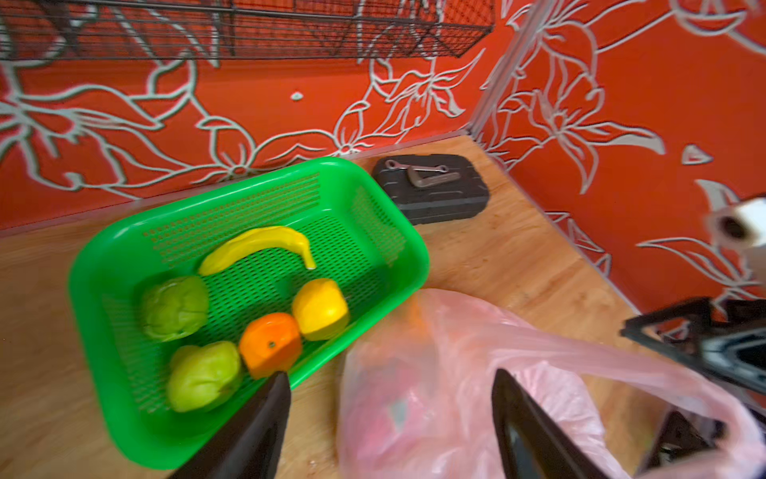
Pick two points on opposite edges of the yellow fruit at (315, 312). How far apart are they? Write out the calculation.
Real size ≈ 6.4 cm
Edges: (296, 321), (344, 299)
Size in the image = √((344 - 296)² + (321 - 299)²) = 53 px
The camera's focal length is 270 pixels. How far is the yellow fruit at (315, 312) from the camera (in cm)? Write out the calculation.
Distance = focal length · real size / size in the image = 270 · 6.4 / 53 = 32.6 cm
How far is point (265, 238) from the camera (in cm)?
42.0
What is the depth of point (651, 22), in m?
0.511
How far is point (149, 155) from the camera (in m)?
0.416
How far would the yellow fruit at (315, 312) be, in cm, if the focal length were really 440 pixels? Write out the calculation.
Distance = focal length · real size / size in the image = 440 · 6.4 / 53 = 53.1 cm
